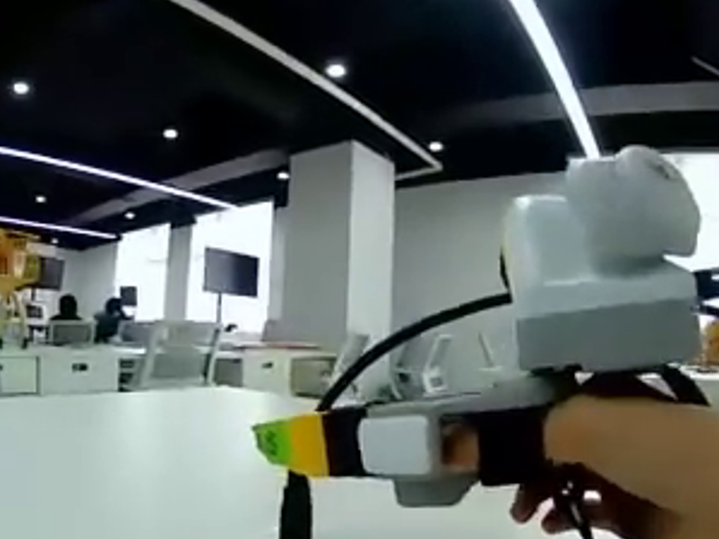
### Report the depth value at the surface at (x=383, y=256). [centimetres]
456.5 cm

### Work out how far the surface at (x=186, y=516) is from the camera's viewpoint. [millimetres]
258 mm

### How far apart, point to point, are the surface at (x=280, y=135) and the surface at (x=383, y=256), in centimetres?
155.8 cm

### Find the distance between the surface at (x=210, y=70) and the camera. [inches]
141.8 in

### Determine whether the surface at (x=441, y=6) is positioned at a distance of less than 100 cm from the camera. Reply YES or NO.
NO

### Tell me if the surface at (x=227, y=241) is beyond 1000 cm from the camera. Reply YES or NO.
NO

